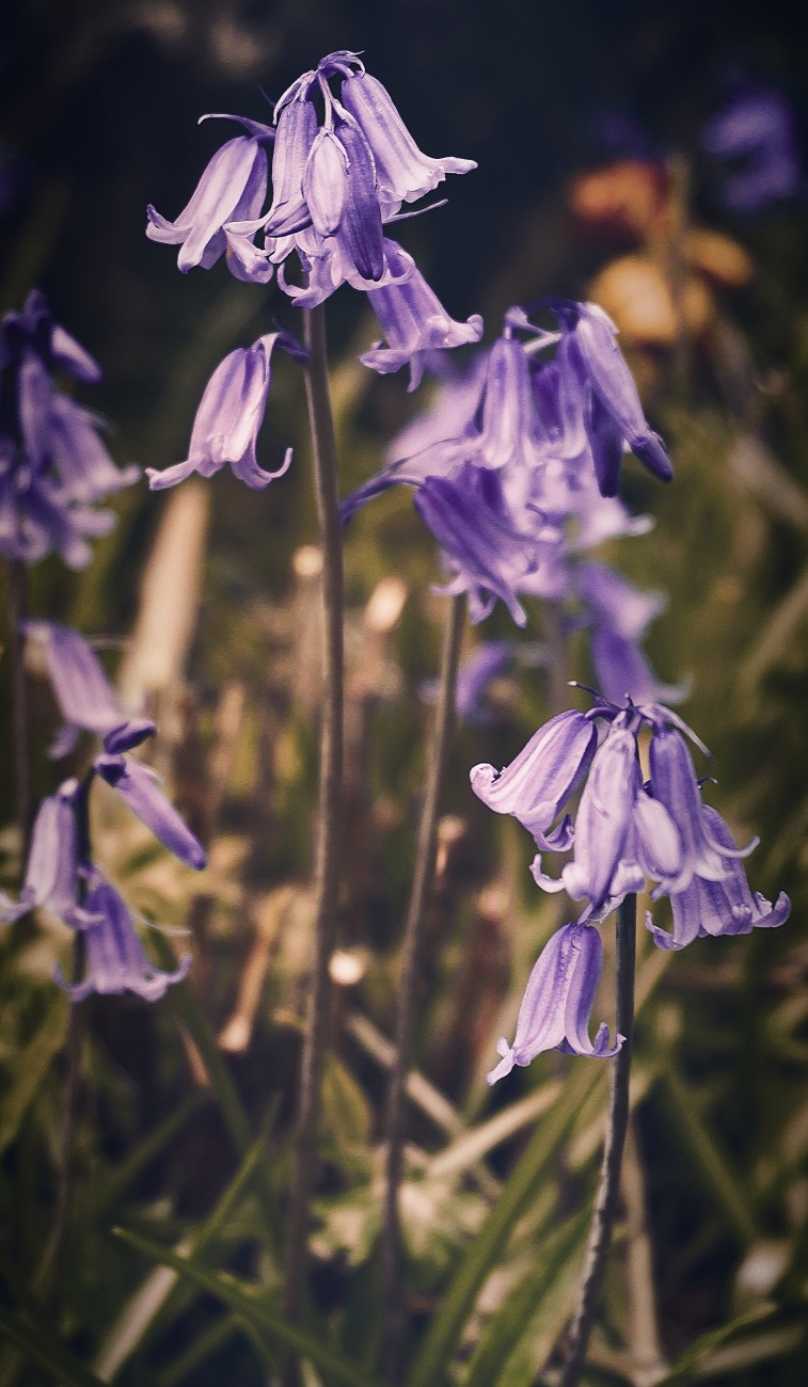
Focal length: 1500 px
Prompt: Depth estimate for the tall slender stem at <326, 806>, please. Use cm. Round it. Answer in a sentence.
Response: From the viewpoint of this photo, the tall slender stem at <326, 806> is 20 cm away.

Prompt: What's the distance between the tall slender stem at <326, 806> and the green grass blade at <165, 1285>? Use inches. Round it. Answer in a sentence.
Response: The distance of the tall slender stem at <326, 806> from the green grass blade at <165, 1285> is about 4 in.

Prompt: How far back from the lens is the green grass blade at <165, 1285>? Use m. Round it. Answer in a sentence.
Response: The camera is separated from the green grass blade at <165, 1285> by 0.24 m.

